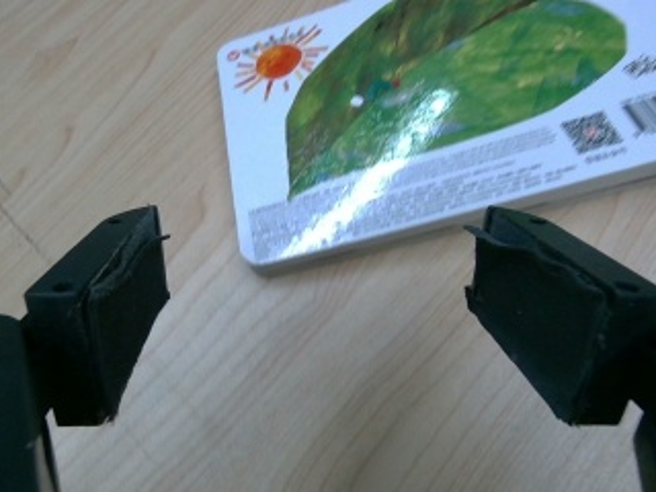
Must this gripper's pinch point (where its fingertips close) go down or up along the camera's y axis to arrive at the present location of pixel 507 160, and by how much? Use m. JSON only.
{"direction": "up", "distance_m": 0.037}

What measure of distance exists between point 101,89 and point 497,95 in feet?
0.67

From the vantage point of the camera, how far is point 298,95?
0.647ft

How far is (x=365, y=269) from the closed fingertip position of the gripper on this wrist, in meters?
0.06

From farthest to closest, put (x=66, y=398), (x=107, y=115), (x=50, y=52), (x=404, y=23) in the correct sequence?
(x=50, y=52)
(x=107, y=115)
(x=404, y=23)
(x=66, y=398)

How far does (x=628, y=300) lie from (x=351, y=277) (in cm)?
10.4

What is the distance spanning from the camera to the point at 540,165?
16.4cm

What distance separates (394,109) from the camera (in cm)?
18.4

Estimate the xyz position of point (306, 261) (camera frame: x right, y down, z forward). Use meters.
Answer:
(-0.009, 0.006, 0.173)

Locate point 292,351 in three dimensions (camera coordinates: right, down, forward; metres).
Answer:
(-0.013, 0.038, 0.160)

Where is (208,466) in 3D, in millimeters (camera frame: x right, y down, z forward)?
(-40, 74, 146)

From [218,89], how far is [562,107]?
154 mm

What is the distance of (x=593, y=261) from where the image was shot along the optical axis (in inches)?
3.19

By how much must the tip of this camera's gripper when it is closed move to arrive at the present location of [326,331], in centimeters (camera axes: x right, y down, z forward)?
(-0.1, 2.4, 4.8)

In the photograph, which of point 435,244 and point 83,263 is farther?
point 435,244

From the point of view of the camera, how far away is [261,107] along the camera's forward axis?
0.20 metres

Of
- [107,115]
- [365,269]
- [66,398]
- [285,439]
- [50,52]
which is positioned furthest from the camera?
[50,52]

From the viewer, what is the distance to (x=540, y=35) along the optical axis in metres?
0.19

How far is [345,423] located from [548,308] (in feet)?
0.28

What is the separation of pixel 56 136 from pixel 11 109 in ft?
0.15

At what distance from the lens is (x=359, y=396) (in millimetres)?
150

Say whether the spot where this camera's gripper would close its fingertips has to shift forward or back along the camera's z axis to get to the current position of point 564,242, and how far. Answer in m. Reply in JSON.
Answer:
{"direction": "back", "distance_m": 0.026}

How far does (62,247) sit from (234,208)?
84mm

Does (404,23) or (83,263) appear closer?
(83,263)

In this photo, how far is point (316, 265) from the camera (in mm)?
173

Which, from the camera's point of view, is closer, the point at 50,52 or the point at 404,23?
the point at 404,23

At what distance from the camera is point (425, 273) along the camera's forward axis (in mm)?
165
